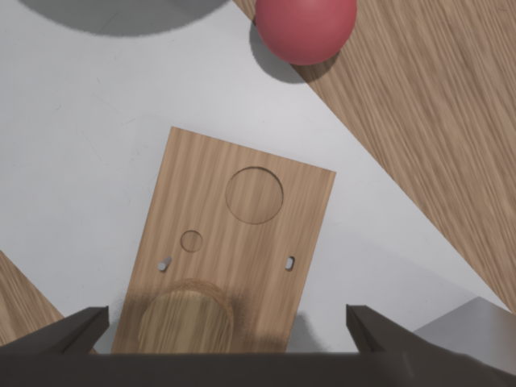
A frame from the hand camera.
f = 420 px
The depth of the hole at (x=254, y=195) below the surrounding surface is 0.6 centimetres.
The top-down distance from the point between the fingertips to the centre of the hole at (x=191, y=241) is 3.1 centimetres.
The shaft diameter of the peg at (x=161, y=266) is 0.4 centimetres.
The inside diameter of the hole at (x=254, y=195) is 3.6 centimetres.
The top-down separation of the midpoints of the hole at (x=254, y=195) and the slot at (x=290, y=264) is 4.8 centimetres.
